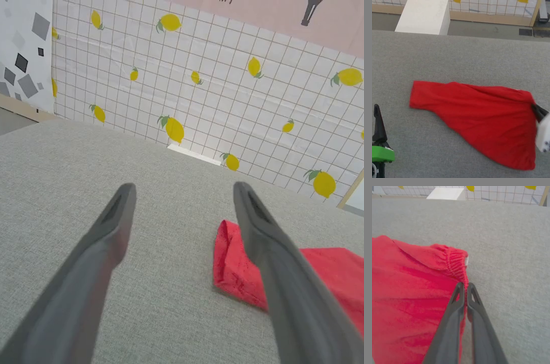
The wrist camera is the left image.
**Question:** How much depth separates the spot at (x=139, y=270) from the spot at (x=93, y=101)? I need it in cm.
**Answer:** About 73.7 cm

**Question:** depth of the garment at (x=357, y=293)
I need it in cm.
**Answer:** About 25.2 cm

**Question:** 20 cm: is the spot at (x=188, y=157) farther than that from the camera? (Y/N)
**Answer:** Y

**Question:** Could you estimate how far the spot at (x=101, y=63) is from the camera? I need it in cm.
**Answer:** About 88.1 cm

